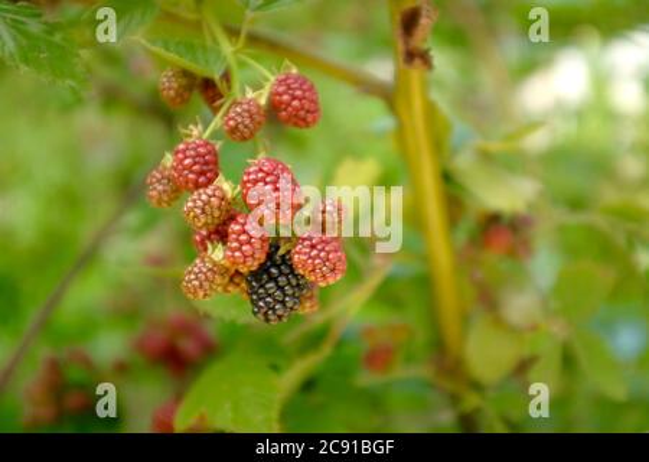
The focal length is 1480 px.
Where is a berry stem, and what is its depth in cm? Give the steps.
Location: (217, 119)
Opposite edges: (205, 137), (231, 98)
Apparent size = √((231 - 205)² + (137 - 98)²) = 47 px
Physical size ≈ 1.3 cm
Distance = focal length × physical size / apparent size = 1480 × 1.3 / 47 = 40.9 cm
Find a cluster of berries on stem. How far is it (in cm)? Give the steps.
Location: (247, 202)
Opposite edges: (221, 75), (276, 321)
Apparent size = √((276 - 221)² + (321 - 75)²) = 252 px
Physical size ≈ 6.9 cm
Distance = focal length × physical size / apparent size = 1480 × 6.9 / 252 = 40.5 cm
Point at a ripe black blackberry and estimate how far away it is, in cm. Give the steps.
Location: (276, 288)
Opposite edges: (270, 322), (279, 246)
Apparent size = √((279 - 270)² + (322 - 246)²) = 77 px
Physical size ≈ 2.1 cm
Distance = focal length × physical size / apparent size = 1480 × 2.1 / 77 = 40.4 cm
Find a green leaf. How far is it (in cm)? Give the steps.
Location: (232, 396)
Opposite edges: (176, 413), (277, 384)
Apparent size = √((277 - 176)² + (413 - 384)²) = 105 px
Physical size ≈ 3.4 cm
Distance = focal length × physical size / apparent size = 1480 × 3.4 / 105 = 47.9 cm
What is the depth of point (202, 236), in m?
0.411
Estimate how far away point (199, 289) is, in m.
0.405
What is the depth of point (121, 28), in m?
0.428
